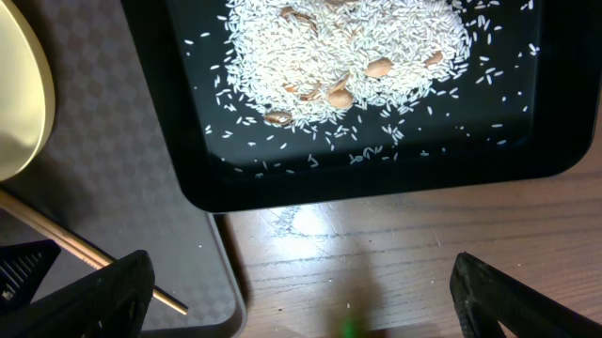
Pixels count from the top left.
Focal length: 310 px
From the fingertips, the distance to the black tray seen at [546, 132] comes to 21.7 cm.
